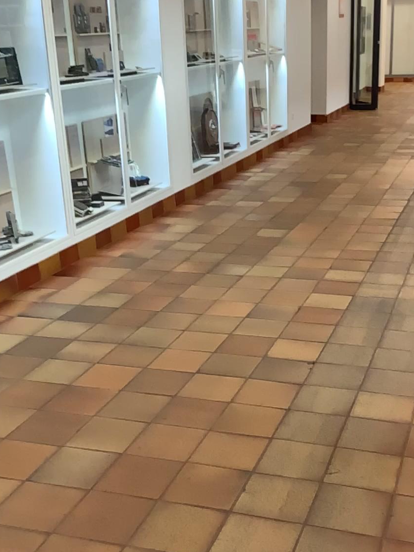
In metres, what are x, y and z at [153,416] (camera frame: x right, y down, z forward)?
(-0.21, 0.56, 3.14)

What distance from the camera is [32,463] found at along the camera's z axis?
2.84 metres

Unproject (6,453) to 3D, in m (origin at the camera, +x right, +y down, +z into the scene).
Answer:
(-0.74, 0.66, 2.93)

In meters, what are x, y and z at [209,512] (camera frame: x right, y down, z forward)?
(0.01, 0.76, 2.50)

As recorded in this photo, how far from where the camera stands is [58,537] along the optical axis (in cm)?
241

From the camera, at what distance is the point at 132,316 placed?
4.25 m

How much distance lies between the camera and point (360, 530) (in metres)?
2.36

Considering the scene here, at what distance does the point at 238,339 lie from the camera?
12.7 feet

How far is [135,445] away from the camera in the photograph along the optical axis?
9.59 ft

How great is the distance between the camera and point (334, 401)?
3.19 meters

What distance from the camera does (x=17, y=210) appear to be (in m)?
5.10

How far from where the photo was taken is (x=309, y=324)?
4018mm
